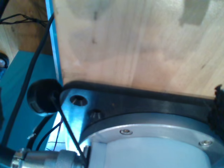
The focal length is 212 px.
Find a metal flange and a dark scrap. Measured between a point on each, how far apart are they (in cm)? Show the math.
Metal flange: at (147, 130), depth: about 13.9 cm
Dark scrap: at (219, 105), depth: about 12.6 cm
Difference in the image plane: about 4.4 cm
Depth difference = 13.9 - 12.6 = 1.3 cm
Straight-line distance = sqrt(difference in the image plane^2 + depth difference^2) = sqrt(4.4^2 + 1.3^2) = 4.6 cm
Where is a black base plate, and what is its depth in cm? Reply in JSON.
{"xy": [140, 99], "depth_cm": 13.2}
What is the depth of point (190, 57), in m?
0.110
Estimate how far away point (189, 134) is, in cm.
13.9
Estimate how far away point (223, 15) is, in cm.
9.2
